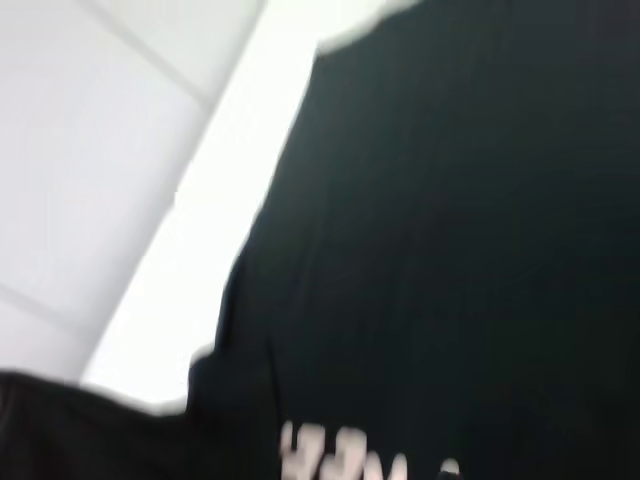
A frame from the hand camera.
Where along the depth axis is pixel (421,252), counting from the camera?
456 mm
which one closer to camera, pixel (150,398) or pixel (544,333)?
pixel (544,333)
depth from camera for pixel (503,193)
425 mm
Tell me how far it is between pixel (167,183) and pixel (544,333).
741 mm
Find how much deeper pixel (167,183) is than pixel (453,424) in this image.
609 mm
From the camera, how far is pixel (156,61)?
958 mm
